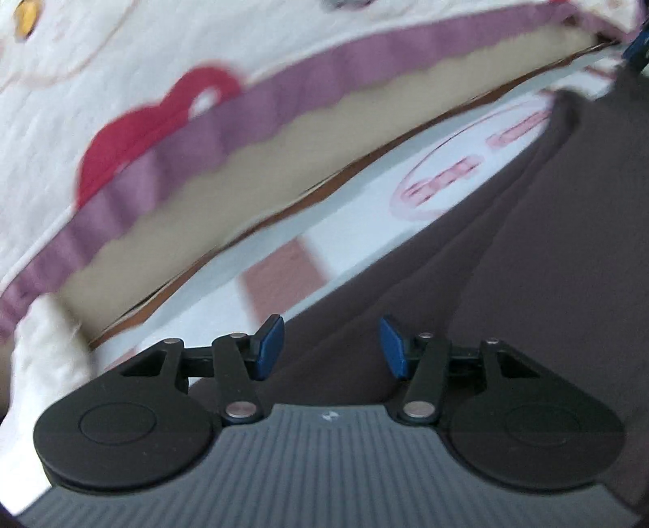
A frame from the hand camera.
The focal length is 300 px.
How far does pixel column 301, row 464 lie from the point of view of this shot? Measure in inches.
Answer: approx. 1.8 inches
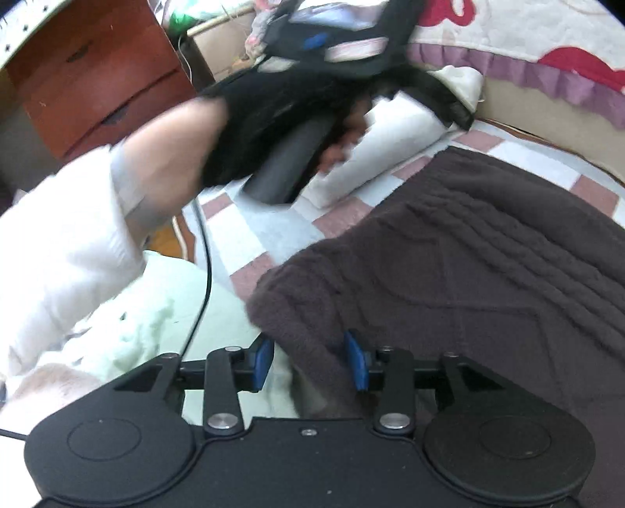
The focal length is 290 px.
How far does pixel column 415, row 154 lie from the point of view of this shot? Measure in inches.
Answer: approx. 16.2 inches
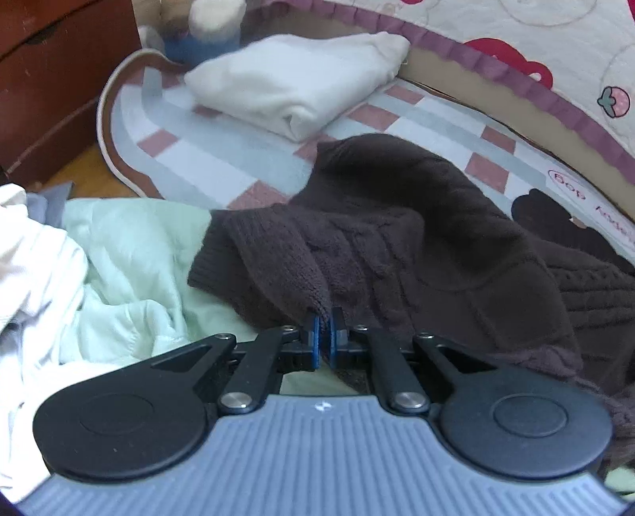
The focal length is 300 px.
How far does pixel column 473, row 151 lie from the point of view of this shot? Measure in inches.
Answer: approx. 17.2 inches
